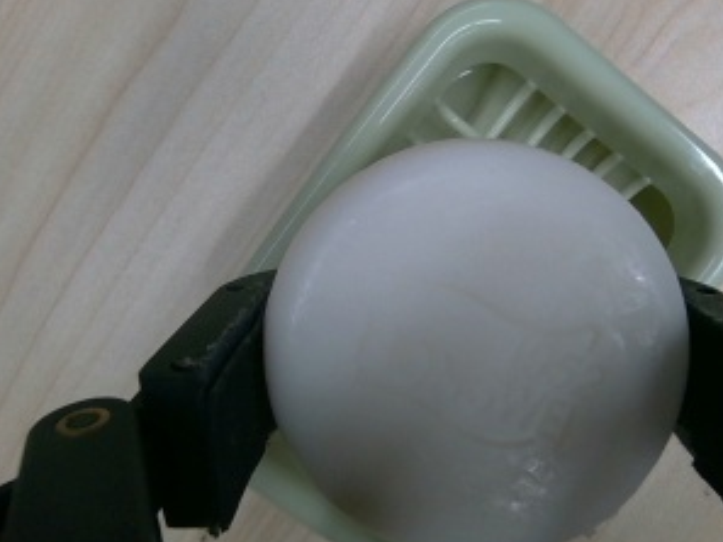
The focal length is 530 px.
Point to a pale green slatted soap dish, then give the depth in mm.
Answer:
(680, 173), 114 mm

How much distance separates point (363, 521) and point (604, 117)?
10.0cm

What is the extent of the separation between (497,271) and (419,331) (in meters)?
0.01

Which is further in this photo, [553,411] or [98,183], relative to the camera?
[98,183]

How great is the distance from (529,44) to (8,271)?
5.87 inches

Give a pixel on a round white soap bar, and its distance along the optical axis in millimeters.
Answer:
(475, 346), 72 millimeters

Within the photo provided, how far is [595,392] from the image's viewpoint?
72 mm

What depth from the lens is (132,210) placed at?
151 millimetres

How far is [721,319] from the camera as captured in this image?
0.07 metres

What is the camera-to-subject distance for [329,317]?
0.247ft

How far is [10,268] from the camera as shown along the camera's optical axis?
15.5cm

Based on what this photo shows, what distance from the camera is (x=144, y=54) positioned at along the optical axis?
0.14 m

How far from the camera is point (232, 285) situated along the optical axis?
0.299ft

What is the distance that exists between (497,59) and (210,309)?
88 millimetres

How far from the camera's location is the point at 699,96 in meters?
0.13

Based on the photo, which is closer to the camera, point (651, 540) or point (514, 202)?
point (514, 202)

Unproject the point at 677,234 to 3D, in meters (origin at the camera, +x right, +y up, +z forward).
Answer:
(0.076, 0.009, 0.120)

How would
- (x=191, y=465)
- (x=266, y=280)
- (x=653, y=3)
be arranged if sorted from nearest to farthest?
(x=191, y=465), (x=266, y=280), (x=653, y=3)

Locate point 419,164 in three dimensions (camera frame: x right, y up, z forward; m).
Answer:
(0.008, 0.015, 0.075)
